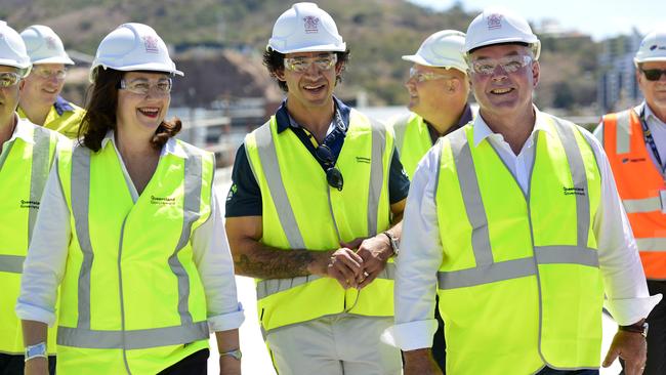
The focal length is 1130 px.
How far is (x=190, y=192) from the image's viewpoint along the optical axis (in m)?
4.24

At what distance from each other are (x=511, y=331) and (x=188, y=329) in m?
1.18

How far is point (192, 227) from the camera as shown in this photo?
4191 millimetres

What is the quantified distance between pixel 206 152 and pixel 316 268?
688 mm

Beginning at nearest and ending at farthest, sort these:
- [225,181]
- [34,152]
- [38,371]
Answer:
[38,371]
[34,152]
[225,181]

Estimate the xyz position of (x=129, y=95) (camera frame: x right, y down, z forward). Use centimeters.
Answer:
(-77, -35, 426)

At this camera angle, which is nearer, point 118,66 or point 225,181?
point 118,66

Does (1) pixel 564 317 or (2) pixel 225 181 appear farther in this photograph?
(2) pixel 225 181

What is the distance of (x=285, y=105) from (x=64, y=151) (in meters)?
1.21

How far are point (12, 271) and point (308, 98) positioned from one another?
4.75 feet

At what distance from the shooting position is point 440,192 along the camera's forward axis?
412 cm

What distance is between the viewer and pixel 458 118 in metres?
6.10

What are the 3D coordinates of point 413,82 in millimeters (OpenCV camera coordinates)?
(448, -586, 6285)

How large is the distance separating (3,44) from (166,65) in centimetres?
93

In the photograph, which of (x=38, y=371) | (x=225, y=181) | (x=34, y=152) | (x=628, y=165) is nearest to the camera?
(x=38, y=371)

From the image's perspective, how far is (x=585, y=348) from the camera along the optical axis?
408cm

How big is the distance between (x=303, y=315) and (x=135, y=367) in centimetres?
98

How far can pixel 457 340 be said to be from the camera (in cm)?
415

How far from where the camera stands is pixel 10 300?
465 centimetres

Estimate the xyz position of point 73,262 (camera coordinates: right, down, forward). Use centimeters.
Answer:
(-94, 27, 409)

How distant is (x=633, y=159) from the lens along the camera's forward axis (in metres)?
6.06

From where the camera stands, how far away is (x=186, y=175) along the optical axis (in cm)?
429

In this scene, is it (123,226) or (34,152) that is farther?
(34,152)
